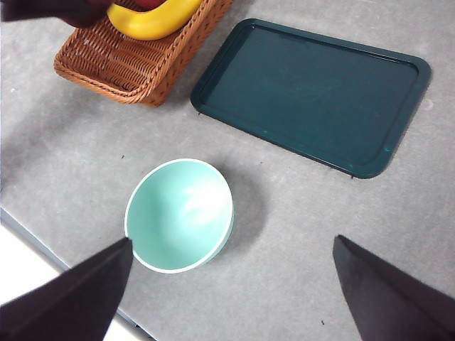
The side offset from the fingertips to the teal bowl at <178, 214> works out to 7 cm left.
The side offset from the fingertips to the dark green tray at <313, 95> works out to 10 cm right.
Depth-wise, along the approach, the dark green tray at <313, 95> lies in front of the fingers by 30 cm.
The forward offset of the teal bowl at <178, 214> from the gripper's fingertips along the tool axis is 24 cm.
